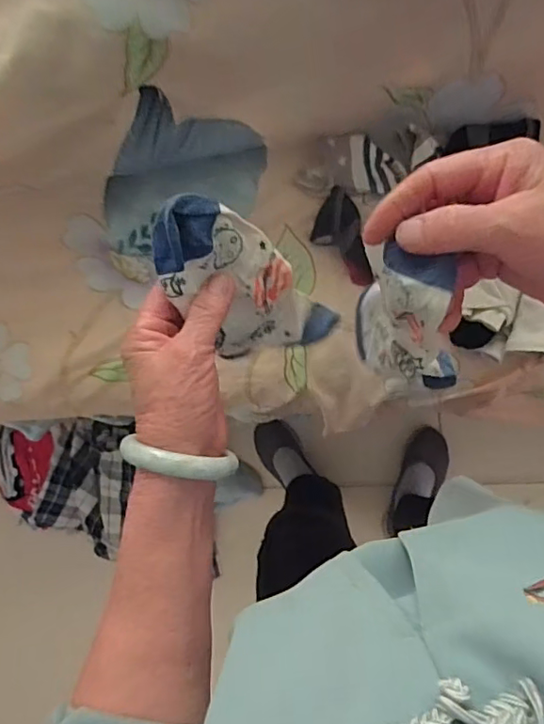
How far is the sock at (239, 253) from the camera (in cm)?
37.3
